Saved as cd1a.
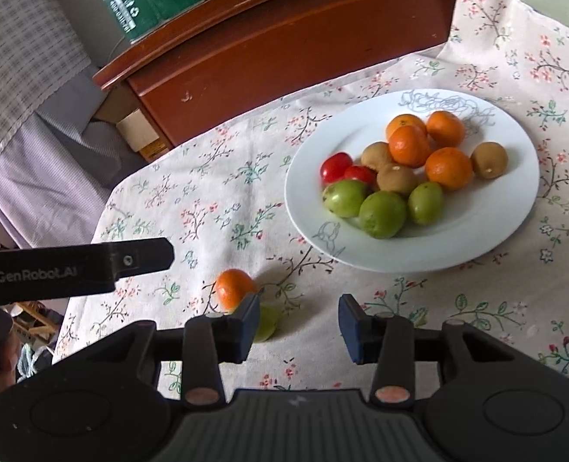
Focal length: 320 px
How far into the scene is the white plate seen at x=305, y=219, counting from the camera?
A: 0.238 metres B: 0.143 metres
A: 0.238 metres

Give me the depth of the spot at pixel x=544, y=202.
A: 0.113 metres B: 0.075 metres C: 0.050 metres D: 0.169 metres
D: 0.169 metres

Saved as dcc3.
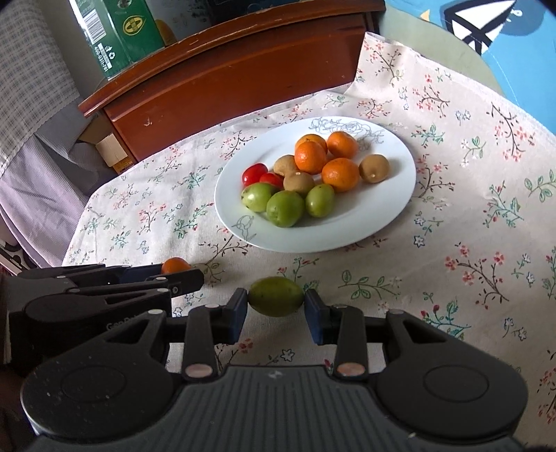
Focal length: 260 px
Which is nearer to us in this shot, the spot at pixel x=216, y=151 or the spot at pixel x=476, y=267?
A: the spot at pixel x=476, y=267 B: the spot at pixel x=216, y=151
A: the spot at pixel x=476, y=267

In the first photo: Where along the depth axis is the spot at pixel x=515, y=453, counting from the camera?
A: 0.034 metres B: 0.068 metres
A: 0.034 metres

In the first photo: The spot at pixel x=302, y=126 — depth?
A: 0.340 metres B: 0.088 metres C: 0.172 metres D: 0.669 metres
A: 0.340 metres

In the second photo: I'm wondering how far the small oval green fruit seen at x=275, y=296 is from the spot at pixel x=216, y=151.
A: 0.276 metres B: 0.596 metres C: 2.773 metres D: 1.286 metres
A: 0.276 metres

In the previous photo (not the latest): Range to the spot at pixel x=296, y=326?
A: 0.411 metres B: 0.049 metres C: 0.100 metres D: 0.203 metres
D: 0.203 metres

